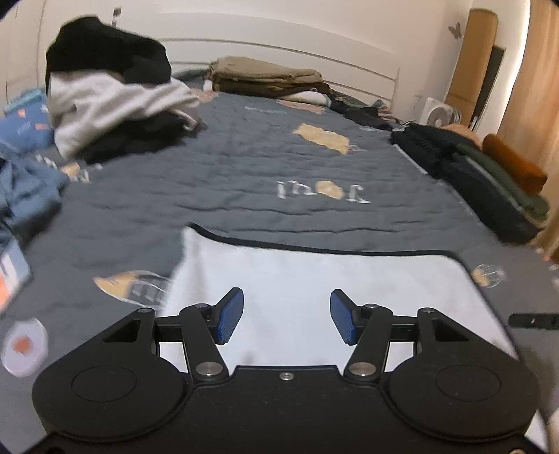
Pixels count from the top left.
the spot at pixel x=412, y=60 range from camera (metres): 1.5
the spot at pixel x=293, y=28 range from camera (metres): 1.3
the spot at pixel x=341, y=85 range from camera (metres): 1.5
